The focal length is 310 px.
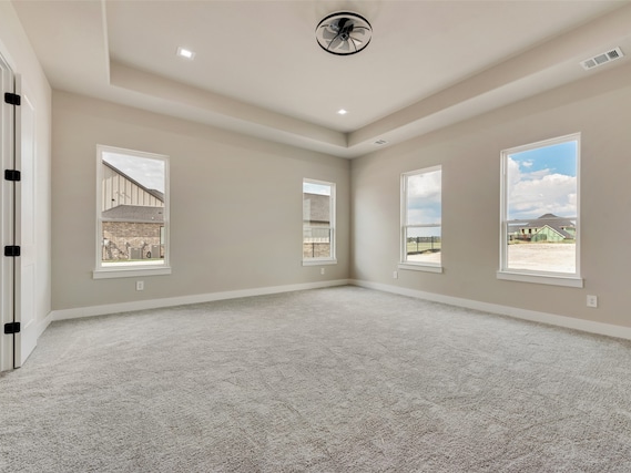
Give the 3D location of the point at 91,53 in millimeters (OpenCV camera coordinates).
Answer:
(-2212, -1816, 3144)

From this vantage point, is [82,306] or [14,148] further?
[82,306]

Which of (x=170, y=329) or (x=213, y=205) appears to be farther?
(x=213, y=205)

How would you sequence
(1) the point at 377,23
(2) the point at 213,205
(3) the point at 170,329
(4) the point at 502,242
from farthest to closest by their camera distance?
(2) the point at 213,205 > (4) the point at 502,242 > (3) the point at 170,329 > (1) the point at 377,23

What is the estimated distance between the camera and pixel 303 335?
10.7 feet

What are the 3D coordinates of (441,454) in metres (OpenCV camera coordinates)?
(0.61, 1.04, 1.43)

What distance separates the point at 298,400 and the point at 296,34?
130 inches

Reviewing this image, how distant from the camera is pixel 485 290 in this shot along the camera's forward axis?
4.26 meters

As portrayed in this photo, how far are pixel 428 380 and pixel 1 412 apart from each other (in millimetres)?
2665

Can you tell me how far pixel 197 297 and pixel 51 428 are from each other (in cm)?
316

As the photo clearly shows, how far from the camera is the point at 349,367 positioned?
2.44 meters

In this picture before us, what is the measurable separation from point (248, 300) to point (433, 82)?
164 inches

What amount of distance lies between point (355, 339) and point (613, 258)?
9.46 feet

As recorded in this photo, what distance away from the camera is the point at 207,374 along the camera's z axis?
234 centimetres

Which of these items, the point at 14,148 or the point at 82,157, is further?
the point at 82,157

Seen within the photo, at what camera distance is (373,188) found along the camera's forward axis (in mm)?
6196

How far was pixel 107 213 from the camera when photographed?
424 centimetres

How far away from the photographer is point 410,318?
3.86m

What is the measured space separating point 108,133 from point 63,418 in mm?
3649

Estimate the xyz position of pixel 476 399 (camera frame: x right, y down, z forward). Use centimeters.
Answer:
(104, 105, 191)

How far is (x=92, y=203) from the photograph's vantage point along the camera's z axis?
4088 mm

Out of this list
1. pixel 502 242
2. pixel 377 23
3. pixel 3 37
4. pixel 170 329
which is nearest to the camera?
pixel 3 37

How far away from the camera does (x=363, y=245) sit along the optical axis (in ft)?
21.1
